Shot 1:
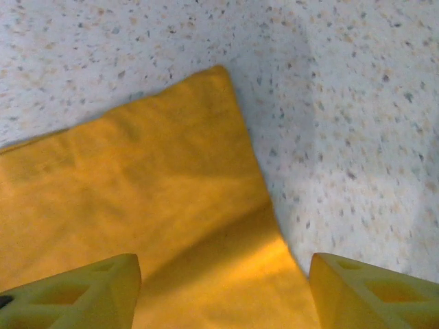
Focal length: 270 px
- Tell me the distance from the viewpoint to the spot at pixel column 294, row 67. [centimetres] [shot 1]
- around 13.0 cm
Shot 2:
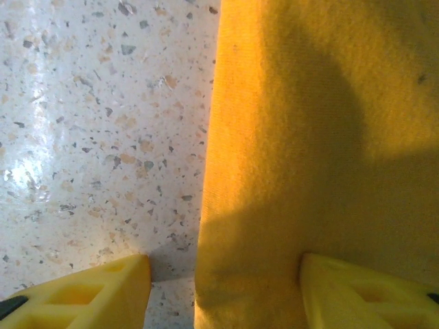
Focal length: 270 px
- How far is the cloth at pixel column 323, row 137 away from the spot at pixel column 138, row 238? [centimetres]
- around 6.6 cm
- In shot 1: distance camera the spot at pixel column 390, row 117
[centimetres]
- around 13.0 cm
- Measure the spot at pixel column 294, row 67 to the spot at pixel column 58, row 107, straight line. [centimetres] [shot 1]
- around 12.0 cm
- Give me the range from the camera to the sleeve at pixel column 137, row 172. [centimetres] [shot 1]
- around 13.5 cm
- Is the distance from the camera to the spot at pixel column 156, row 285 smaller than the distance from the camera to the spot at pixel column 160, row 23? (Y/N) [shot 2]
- N
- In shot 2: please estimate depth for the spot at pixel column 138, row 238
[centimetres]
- around 8.8 cm
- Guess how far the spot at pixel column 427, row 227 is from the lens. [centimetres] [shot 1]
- around 13.4 cm
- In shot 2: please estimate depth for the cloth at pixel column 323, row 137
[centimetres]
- around 7.8 cm
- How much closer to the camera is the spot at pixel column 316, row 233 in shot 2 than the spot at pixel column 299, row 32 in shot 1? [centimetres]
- 3.8 cm
